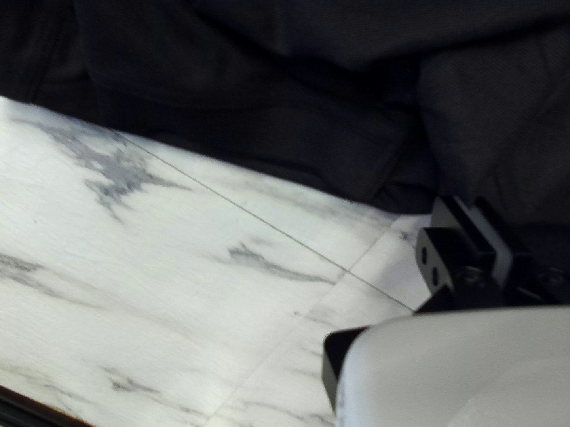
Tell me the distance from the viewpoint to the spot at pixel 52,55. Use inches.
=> 7.2 inches.
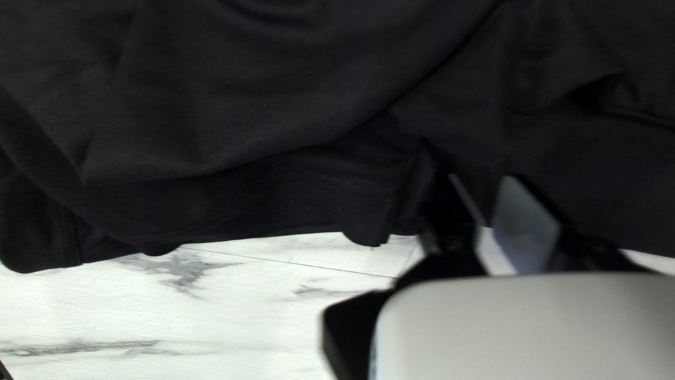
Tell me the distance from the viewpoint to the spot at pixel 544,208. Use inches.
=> 4.8 inches.
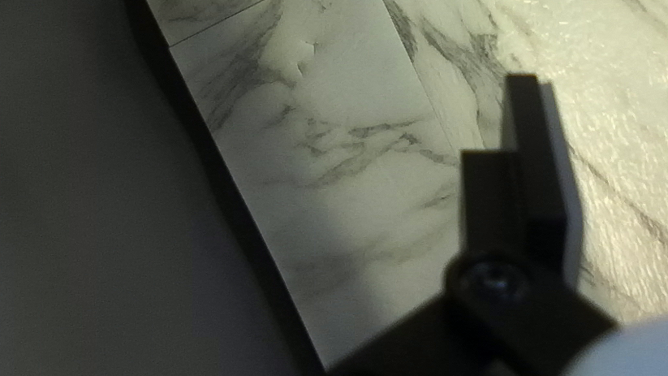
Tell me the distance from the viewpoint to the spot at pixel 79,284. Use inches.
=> 20.1 inches.
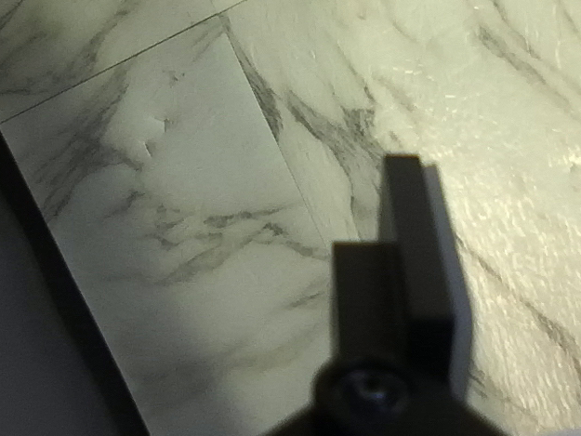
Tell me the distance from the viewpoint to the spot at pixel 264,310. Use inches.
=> 23.4 inches.
